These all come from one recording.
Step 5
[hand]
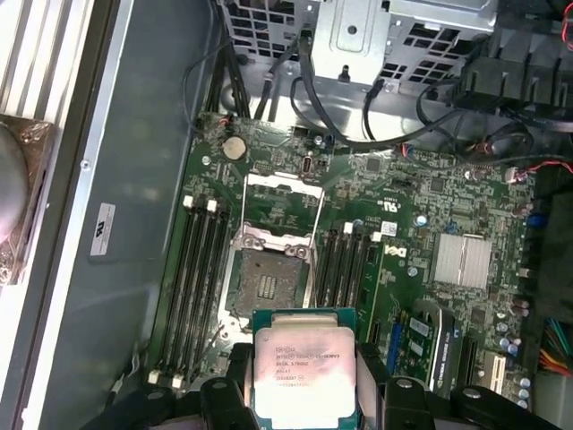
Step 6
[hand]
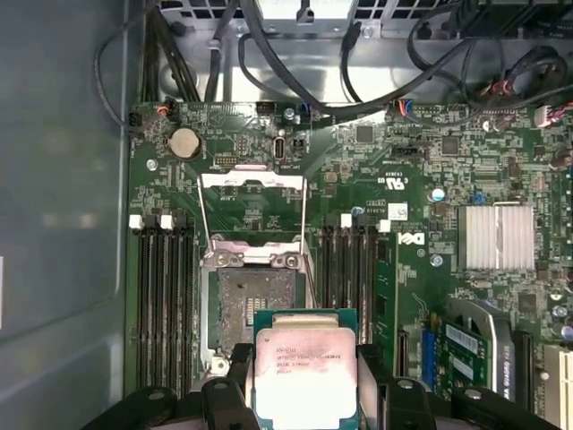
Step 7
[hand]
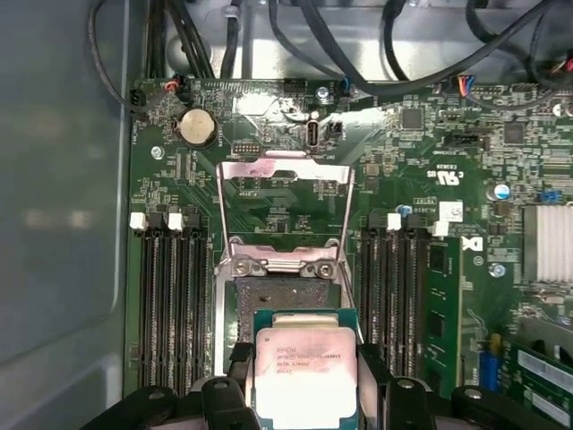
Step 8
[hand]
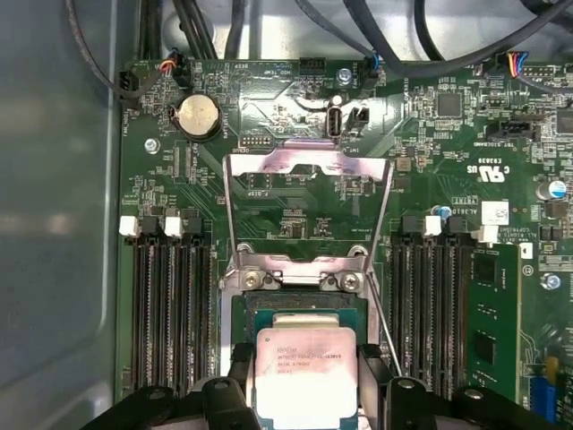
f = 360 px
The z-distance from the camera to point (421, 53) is 186 millimetres.
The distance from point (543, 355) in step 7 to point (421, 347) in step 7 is 56 millimetres.
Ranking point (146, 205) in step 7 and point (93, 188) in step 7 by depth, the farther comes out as point (146, 205) in step 7.
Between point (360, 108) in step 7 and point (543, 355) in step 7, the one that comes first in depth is point (543, 355) in step 7.
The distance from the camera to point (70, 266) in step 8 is 143 millimetres.
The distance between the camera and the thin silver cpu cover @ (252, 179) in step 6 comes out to 241 millimetres.
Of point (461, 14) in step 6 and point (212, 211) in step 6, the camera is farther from point (212, 211) in step 6.
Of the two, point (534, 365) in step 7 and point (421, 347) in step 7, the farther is point (421, 347) in step 7.
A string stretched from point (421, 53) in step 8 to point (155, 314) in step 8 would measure 190 millimetres.
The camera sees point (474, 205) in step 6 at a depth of 235 millimetres.
